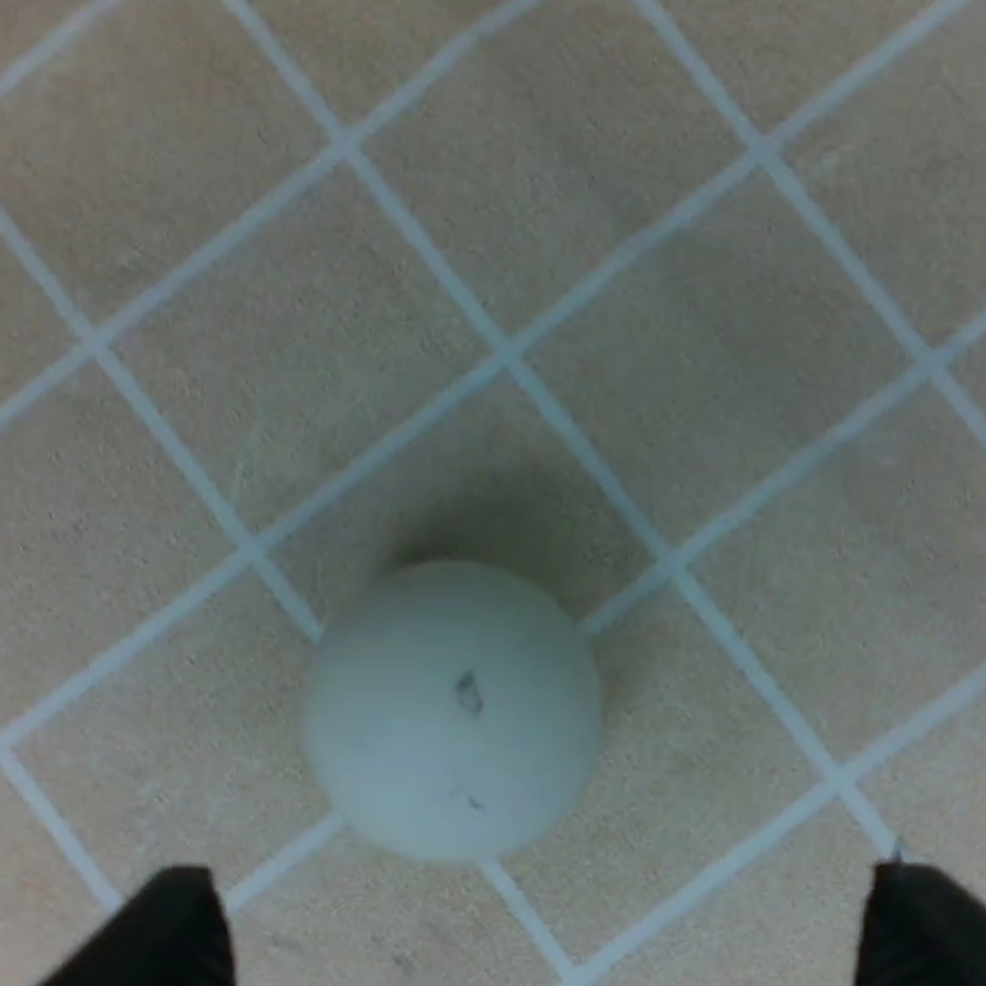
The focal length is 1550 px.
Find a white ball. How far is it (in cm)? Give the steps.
Location: (452, 699)
Edge pixels: (334, 802), (573, 625)
Apparent size = √((573 − 334)² + (802 − 625)²) = 297 px
Real size ≈ 3.7 cm
Distance = focal length × real size ÷ apparent size = 1550 × 3.7 ÷ 297 = 19.3 cm
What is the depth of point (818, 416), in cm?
21.9
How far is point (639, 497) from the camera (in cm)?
22.1
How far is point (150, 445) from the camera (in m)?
0.226
